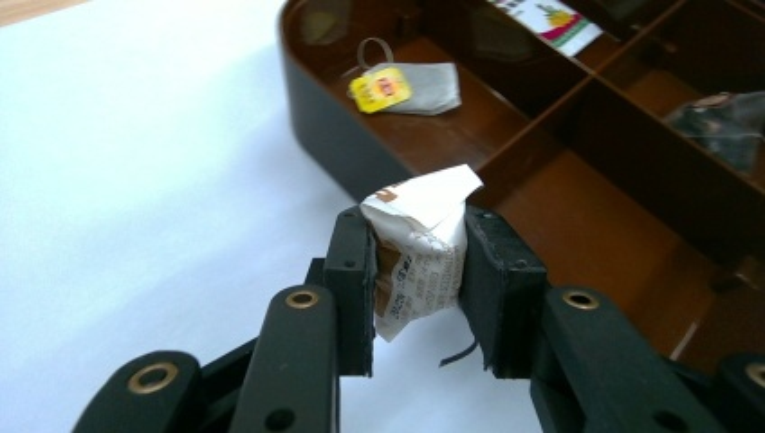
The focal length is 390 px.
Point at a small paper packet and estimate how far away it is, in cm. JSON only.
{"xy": [428, 240], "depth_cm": 8.4}
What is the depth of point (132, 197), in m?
0.198
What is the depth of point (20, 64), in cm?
22.7
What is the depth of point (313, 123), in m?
0.192
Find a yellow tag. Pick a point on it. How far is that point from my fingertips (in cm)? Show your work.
Where the fingertips would meet: at (416, 242), depth ≈ 11.4 cm
Yellow tag: at (381, 89), depth ≈ 23.6 cm
Ahead = object depth − fingertip depth = 23.6 − 11.4 = 12.2 cm
Right of the fingertips ≈ -1.0 cm
Down from the fingertips ≈ -8.4 cm
Distance = √(ahead² + right² + down²) = √(12.2² + (-1.0)² + (-8.4)²) = 14.8 cm
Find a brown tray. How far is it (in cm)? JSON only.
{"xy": [635, 213], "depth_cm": 22.3}
